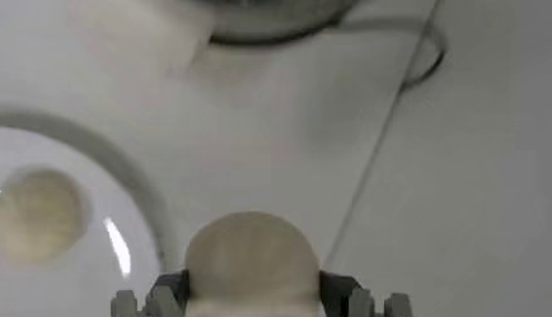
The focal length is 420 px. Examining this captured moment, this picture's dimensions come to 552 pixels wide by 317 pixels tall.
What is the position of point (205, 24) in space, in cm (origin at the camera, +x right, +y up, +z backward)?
(-5.8, 10.8, -34.0)

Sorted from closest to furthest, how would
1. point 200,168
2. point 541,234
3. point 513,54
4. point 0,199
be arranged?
point 0,199 → point 200,168 → point 513,54 → point 541,234

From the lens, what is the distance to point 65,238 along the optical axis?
0.420 metres

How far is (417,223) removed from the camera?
1.863 ft

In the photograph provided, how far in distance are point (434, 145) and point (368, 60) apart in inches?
5.64

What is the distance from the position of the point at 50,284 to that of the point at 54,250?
3.8 cm

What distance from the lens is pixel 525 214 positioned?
0.642 m

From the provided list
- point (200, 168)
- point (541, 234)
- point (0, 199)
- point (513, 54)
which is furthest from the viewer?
point (541, 234)

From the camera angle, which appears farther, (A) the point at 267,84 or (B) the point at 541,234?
(B) the point at 541,234

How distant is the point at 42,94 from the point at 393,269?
470mm

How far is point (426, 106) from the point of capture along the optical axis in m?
0.573

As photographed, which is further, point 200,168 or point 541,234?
point 541,234

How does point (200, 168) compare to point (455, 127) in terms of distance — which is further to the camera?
point (455, 127)

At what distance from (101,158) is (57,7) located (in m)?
0.165

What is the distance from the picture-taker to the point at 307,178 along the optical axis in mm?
546

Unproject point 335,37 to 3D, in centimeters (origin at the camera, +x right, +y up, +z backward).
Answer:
(7.4, 15.5, -55.9)

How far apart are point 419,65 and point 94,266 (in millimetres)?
482

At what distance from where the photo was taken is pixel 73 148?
1.395ft

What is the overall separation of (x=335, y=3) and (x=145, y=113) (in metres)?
0.233

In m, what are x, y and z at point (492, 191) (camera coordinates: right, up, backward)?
(0.305, -0.048, -0.619)

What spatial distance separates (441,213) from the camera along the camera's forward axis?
58.5cm

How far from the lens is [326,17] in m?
0.366

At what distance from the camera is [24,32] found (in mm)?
413
